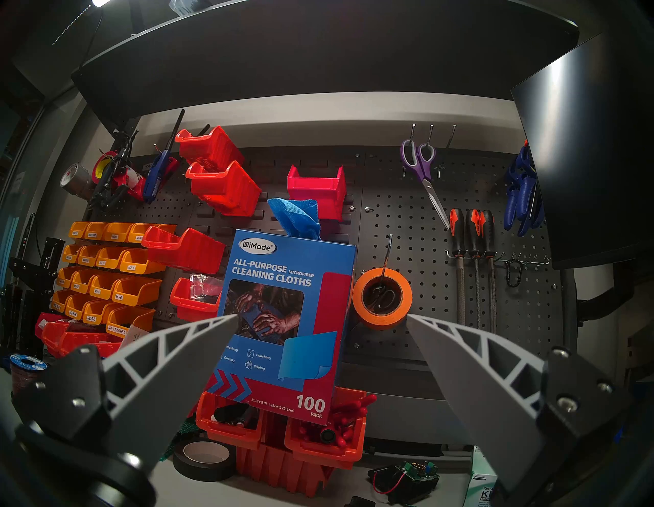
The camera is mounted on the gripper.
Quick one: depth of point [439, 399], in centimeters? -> 44.5 centimeters
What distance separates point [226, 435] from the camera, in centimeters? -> 31.4 centimeters
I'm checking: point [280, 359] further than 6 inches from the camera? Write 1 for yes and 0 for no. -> 1
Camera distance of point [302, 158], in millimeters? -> 650 millimeters
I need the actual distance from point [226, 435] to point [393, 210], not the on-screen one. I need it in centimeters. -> 52.7 centimeters
